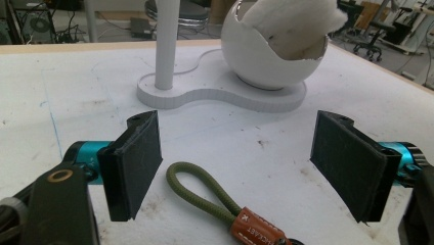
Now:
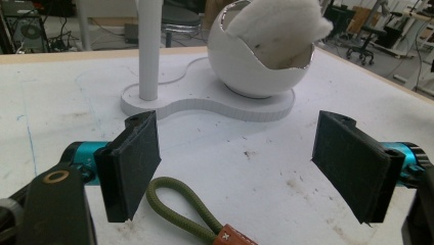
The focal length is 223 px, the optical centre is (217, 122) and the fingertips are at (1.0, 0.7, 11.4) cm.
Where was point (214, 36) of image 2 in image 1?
[228, 27]
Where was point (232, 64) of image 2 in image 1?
[247, 55]
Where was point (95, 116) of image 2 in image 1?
[113, 104]
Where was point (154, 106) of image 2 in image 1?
[169, 95]
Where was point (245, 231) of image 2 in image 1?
[262, 214]
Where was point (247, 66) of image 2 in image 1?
[261, 57]
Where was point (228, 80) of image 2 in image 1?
[241, 71]
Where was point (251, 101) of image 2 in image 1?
[263, 92]
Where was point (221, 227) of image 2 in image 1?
[240, 209]
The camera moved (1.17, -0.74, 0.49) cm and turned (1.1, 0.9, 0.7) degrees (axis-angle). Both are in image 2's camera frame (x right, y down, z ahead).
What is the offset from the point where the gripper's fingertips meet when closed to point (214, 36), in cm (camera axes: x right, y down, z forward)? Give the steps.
Same point in image 1: (228, 27)
Lens distortion: small
Without the rotation = (228, 27) rotated by (-1.1, -0.9, -0.7) degrees = (223, 32)
Shift in x = 223 - 214 = 9 px, too small to triangulate
Depth ≈ 26.3 cm
Right of the camera ≈ -0.3 cm
Down from the camera ≈ -10.3 cm
From the fingertips = (right, down, depth) - fingertips = (-0.3, -10.3, 26.3) - (1.0, 0.7, 11.4) = (-1.3, -11.0, 14.9) cm
Between the fingers? no
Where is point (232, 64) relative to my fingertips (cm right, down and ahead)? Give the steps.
Same point in image 1: (247, 55)
Lens distortion: small
Without the rotation = (247, 55) rotated by (-1.1, -0.9, -0.7) degrees = (242, 59)
Shift in x = 242 - 232 = 10 px
Pixels from centre = 242 - 217 = 25 px
Depth = (focal length × move right - pixels from centre × move ahead) / shift = (223 × 1.17 - 25 × 0.49) / 10 = (260.91 - 12.25) / 10 = 248.66 / 10 = 24.9 cm
Right of the camera = (x - centre x) × depth / focal length = (232 - 217) × 24.9 / 223 = 1.7 cm
Down from the camera = (y - centre y) × depth / focal length = (64 - 122) × 24.9 / 223 = -6.5 cm
From the fingertips = (right, down, depth) - fingertips = (1.7, -6.5, 24.9) - (1.0, 0.7, 11.4) = (0.7, -7.2, 13.5) cm
Between the fingers? no
